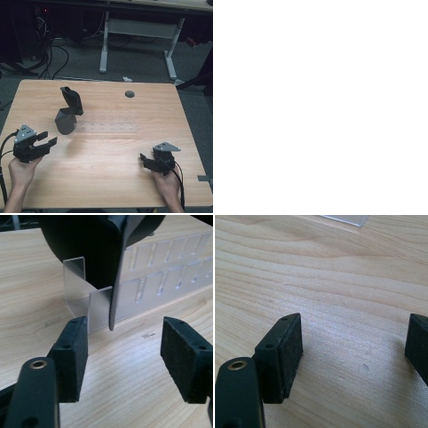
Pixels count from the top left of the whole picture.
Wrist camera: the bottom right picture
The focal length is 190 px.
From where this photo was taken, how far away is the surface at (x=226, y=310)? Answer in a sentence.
The surface at (x=226, y=310) lies at roughly 13.0cm from the camera.
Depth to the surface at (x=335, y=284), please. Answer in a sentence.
The depth of the surface at (x=335, y=284) is 13.3cm.
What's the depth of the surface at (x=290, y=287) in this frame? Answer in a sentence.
The z-distance from the camera to the surface at (x=290, y=287) is 13.5cm.
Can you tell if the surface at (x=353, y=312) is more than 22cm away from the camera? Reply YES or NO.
NO.
